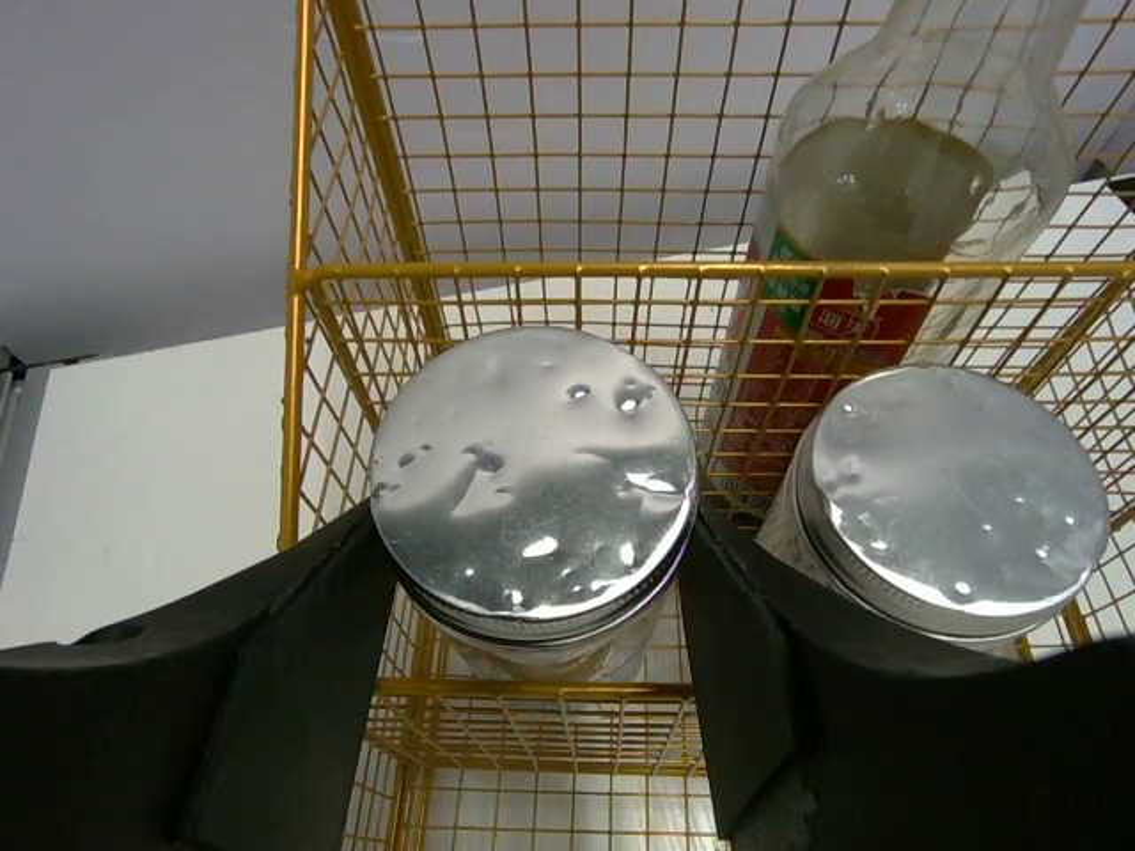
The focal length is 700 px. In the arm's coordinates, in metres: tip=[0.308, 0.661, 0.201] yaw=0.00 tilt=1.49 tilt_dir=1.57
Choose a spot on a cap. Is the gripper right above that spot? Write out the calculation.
Cap: at (534, 461)
Where the gripper would land: (538, 513)
Offset right in the image: about 0.002 m
Offset up in the image: about -0.011 m (as if seen from straight overhead; perspective puts the point's pixel above the landing spot)
Image right, in the arm's axes = (cos(yaw), sin(yaw)) = (cos(0.00), sin(0.00)) = (1.000, 0.000)
Image up, in the arm's axes = (-sin(yaw), cos(yaw)) = (0.000, 1.000)
Move = offset right * image right + offset up * image up = 0.002 * (1.000, 0.000) + (-0.011) * (0.000, 1.000) = (0.002, -0.011) m
Goal = tip + move = (0.308, 0.661) + (0.002, -0.011) = (0.310, 0.650) m
Length of the move = sqrt(0.002^2 + (-0.011)^2) = 0.011 m
Lined up (within 0.02 m)? 0.011 < 0.02, so yes
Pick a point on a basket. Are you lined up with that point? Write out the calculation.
Basket: at (419, 270)
Where the gripper would land: (538, 513)
Offset right in the image: about -0.026 m
Offset up in the image: about 0.046 m
Image right, in the arm's axes = (cos(yaw), sin(yaw)) = (cos(0.00), sin(0.00)) = (1.000, 0.000)
Image up, in the arm's axes = (-sin(yaw), cos(yaw)) = (0.000, 1.000)
Move = offset right * image right + offset up * image up = -0.026 * (1.000, 0.000) + 0.046 * (0.000, 1.000) = (-0.026, 0.046) m
Goal = tip + move = (0.308, 0.661) + (-0.026, 0.046) = (0.282, 0.707) m
Length of the move = sqrt((-0.026)^2 + 0.046^2) = 0.053 m
Lined up (within 0.02 m)? 0.053 >= 0.02, so no
